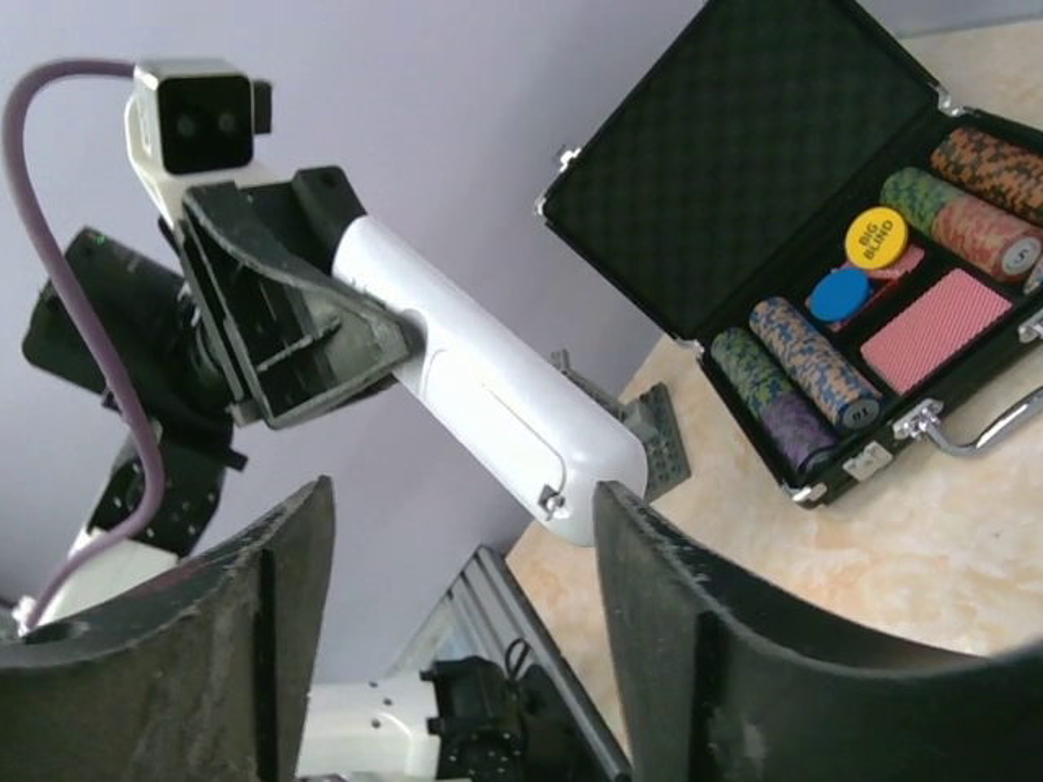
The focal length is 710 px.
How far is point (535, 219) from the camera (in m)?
0.765
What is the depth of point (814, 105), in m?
0.604
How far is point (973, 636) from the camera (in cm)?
41.7
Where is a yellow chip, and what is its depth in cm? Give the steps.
Location: (877, 235)
Endpoints: (875, 207), (875, 267)
Span in the image = 267 − 207 = 60 px
True span ≈ 5.1 cm
Depth = focal length × true span / span in the image = 710 × 5.1 / 60 = 60.3 cm
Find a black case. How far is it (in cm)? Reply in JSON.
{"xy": [704, 199], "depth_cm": 64.8}
